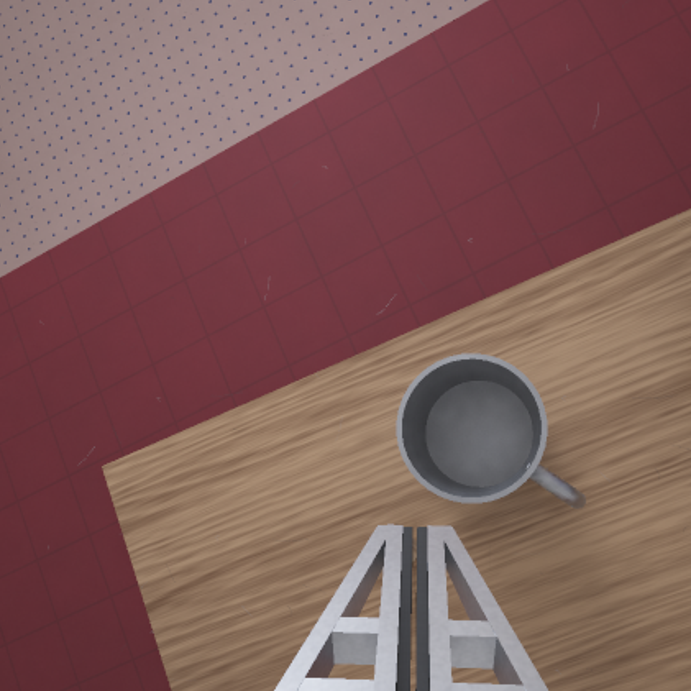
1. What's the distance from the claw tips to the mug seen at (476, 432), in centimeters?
32.5 cm
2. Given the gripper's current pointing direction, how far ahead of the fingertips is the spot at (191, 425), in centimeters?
32.3 cm
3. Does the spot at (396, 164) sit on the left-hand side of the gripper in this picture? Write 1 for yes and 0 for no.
1
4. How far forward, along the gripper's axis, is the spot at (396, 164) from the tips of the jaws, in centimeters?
40.8 cm
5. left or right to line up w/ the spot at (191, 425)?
left
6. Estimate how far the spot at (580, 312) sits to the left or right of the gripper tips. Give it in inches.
4.5 in right
